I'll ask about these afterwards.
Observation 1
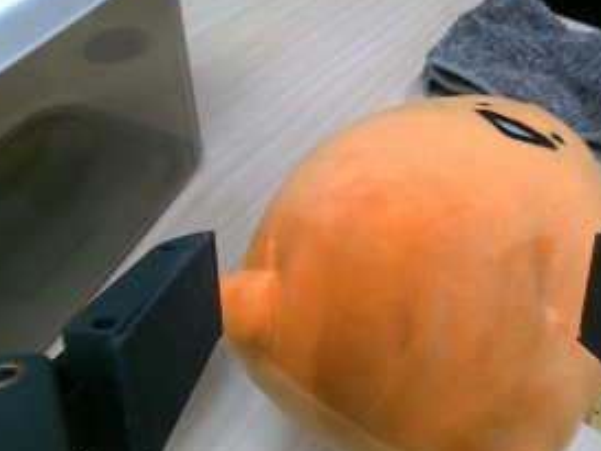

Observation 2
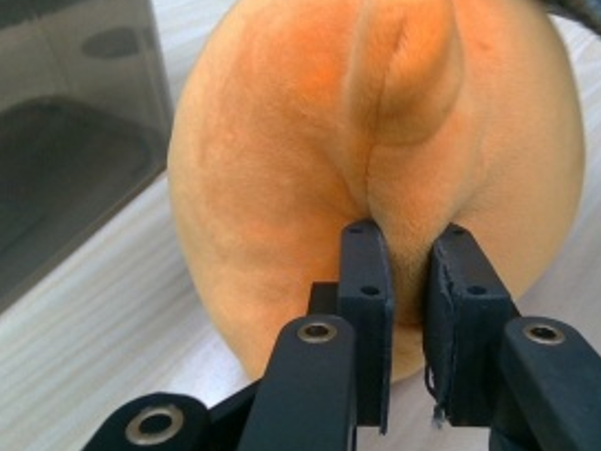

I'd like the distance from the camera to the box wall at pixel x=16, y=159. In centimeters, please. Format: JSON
{"estimate_cm": 18.3}
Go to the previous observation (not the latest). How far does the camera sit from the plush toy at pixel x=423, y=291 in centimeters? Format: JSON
{"estimate_cm": 11.6}
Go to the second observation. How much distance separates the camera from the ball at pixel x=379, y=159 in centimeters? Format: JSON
{"estimate_cm": 8.9}
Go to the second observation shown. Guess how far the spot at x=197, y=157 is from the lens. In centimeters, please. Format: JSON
{"estimate_cm": 10.5}
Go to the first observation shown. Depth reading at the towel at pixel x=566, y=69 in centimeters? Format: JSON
{"estimate_cm": 29.8}
